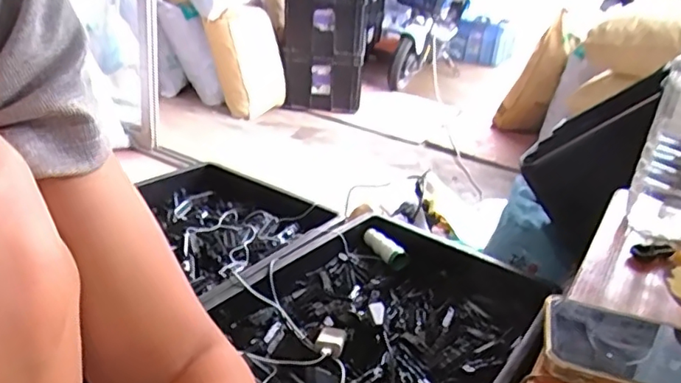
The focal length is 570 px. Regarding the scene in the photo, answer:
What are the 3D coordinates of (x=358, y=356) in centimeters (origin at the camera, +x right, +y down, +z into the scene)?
(2.8, 25.3, 87.1)

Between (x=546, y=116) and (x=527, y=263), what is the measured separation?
1.596m

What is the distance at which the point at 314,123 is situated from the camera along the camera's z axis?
2.828 meters

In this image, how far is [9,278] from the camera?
0.496 feet

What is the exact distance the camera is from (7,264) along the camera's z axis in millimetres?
151

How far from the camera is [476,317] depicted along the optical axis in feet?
3.189

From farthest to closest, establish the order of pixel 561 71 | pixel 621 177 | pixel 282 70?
pixel 282 70 > pixel 561 71 > pixel 621 177

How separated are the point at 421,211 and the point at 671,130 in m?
0.859

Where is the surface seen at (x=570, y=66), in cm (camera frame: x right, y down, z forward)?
(100.4, -54.6, 247.6)

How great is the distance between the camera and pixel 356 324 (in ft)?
2.961

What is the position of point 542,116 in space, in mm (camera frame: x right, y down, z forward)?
(917, -342, 2566)

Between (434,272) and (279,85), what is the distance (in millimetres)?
2036

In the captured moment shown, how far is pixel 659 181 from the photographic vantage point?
53.6 cm

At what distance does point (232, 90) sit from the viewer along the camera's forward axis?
2.717 m

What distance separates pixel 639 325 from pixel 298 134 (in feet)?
6.995

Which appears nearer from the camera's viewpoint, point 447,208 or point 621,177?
point 621,177

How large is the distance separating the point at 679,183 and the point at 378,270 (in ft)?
2.042

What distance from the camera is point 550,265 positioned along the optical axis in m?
1.076

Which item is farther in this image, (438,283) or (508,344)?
(438,283)

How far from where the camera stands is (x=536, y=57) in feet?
8.909

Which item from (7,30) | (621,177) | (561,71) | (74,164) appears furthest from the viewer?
(561,71)

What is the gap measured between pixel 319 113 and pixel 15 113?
2.767 meters

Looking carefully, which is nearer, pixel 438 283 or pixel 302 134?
pixel 438 283
